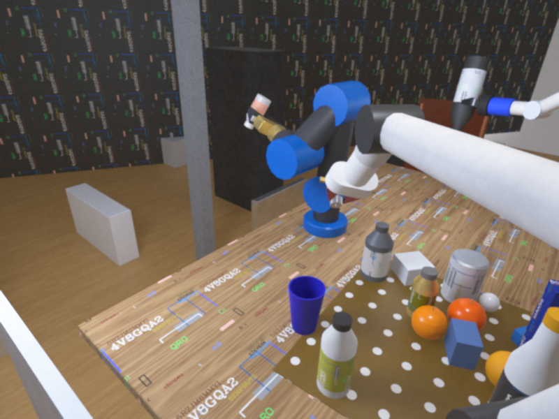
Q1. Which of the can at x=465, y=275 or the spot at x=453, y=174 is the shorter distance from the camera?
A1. the spot at x=453, y=174

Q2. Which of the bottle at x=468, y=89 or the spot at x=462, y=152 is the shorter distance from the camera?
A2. the spot at x=462, y=152

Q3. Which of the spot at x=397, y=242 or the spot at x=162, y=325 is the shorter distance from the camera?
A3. the spot at x=162, y=325

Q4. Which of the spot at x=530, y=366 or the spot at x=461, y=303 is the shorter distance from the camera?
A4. the spot at x=530, y=366

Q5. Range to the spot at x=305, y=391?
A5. 59.1 centimetres

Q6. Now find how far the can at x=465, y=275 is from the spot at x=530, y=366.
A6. 29.6 centimetres

